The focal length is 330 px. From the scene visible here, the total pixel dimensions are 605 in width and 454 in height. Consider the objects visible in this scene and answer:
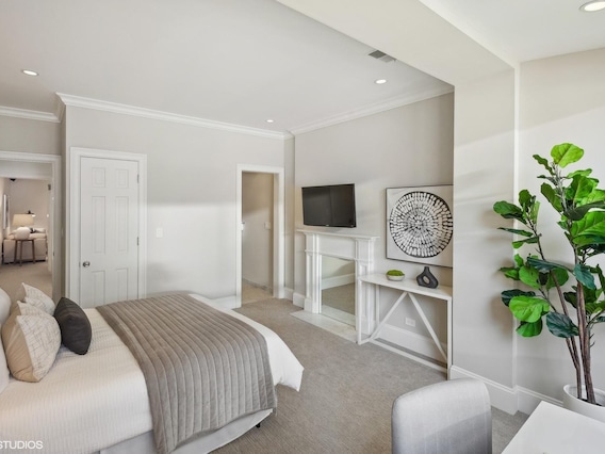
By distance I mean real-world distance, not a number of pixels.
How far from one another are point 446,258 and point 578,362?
133 centimetres

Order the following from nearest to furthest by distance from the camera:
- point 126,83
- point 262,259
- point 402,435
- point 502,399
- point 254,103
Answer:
point 402,435, point 502,399, point 126,83, point 254,103, point 262,259

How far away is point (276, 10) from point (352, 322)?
3.60 m

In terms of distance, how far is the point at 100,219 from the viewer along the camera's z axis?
152 inches

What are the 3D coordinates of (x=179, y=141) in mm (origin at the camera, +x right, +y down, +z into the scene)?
(-1655, -1152, 4444)

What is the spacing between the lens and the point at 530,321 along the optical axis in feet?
7.00

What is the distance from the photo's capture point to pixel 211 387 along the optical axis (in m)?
1.99

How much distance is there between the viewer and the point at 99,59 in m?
2.74

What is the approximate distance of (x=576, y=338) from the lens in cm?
241

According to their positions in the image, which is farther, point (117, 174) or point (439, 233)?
point (117, 174)

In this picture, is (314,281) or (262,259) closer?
(314,281)

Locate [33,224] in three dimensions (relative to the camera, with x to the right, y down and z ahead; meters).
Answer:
(-8.02, -0.08, 9.78)

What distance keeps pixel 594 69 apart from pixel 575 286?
4.80 feet

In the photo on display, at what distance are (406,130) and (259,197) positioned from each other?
332 cm

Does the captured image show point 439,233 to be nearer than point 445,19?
No

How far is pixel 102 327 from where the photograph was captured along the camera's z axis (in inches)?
98.3

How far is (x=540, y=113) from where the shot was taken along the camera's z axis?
2507 mm

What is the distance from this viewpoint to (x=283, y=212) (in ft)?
18.0

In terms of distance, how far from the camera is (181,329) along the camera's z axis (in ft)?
7.83

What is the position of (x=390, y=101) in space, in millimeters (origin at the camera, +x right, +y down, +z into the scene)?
(974, -1393, 3731)

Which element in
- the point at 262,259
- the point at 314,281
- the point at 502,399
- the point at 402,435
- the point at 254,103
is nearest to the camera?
the point at 402,435

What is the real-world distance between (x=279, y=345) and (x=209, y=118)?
11.1 feet

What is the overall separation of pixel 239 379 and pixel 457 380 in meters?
1.34
